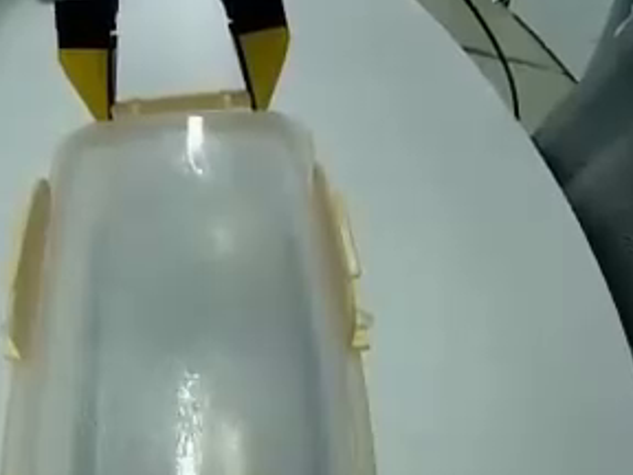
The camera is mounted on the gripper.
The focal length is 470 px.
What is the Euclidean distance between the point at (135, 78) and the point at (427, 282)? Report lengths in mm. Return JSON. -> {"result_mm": 259}
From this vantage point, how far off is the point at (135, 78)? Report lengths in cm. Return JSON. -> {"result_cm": 33.1}
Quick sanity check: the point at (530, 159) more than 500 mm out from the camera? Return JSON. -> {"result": false}
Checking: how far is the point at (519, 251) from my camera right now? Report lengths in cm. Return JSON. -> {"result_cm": 27.2}
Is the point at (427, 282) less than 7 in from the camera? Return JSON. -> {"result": false}
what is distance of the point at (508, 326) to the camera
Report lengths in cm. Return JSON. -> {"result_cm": 23.8}
